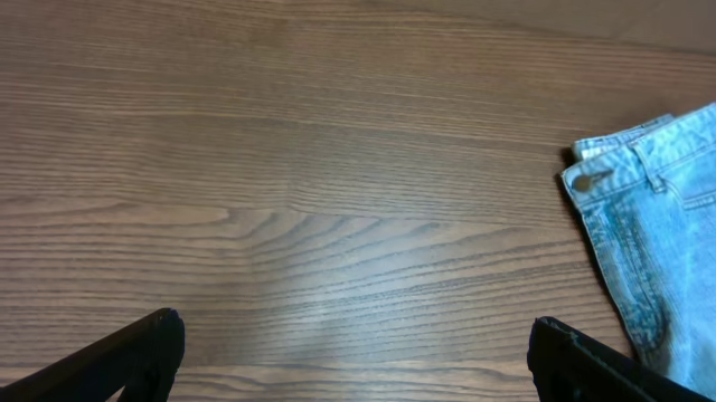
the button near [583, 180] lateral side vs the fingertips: right
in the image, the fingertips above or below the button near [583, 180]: below
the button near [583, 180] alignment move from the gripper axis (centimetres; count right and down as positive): [22, 7]
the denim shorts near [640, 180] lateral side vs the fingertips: right
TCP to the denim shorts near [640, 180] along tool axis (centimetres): 26
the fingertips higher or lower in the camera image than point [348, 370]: higher
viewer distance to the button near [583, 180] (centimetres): 36
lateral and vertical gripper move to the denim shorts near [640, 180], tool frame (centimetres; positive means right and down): [28, 6]
